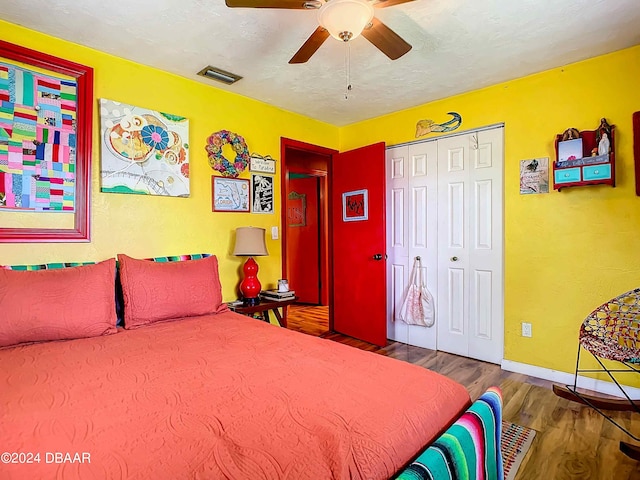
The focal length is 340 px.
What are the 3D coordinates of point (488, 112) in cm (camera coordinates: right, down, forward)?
(146, -111, 295)

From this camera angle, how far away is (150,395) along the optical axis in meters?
1.12

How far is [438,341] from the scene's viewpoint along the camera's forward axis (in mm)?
3330

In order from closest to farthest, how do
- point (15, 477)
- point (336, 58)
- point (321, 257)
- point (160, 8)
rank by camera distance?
point (15, 477) < point (160, 8) < point (336, 58) < point (321, 257)

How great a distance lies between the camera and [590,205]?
8.06 ft

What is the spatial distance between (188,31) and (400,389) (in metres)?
2.29

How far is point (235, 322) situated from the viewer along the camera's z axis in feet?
6.80

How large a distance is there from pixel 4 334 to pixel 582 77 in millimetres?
3852

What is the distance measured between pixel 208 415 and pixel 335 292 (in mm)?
3012

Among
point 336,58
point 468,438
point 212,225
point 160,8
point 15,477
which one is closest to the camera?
point 15,477

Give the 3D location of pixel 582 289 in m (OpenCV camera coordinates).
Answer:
(1.93, 0.36, 2.50)

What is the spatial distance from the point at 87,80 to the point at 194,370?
2.09 metres

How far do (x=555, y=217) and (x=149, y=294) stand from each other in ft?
9.61

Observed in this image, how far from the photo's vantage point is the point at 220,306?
236 cm

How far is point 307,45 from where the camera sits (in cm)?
179

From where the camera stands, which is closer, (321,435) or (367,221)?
(321,435)

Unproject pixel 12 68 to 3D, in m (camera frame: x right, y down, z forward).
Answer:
(-1.82, -1.01, 2.01)

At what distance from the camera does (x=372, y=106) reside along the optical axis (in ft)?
11.1

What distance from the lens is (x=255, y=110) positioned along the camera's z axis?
10.5 feet

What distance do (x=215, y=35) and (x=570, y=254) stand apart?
2.92 m

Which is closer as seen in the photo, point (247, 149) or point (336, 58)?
point (336, 58)

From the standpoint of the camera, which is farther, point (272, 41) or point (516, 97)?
point (516, 97)

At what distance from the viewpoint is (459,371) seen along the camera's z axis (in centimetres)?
281
